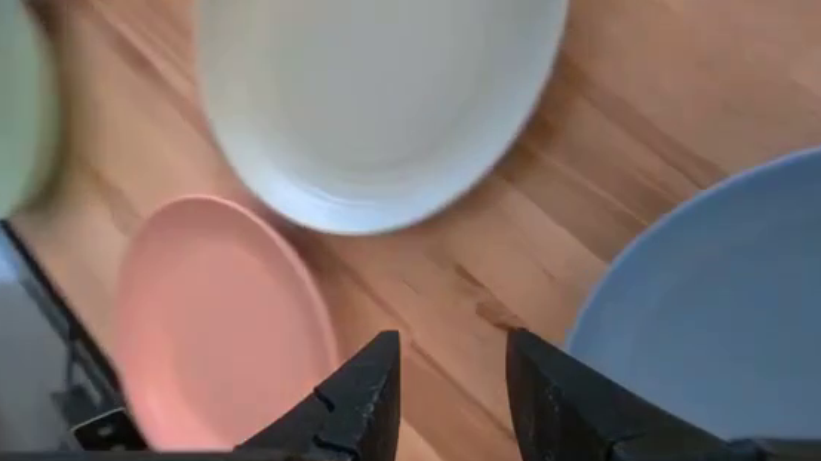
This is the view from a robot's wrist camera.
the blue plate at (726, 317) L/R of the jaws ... Right.
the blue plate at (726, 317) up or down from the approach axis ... Down.
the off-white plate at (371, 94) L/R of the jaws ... Left.
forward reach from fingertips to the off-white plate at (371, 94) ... 0.16 meters.
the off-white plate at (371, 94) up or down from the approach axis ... Up.
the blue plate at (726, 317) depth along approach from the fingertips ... 0.07 meters.
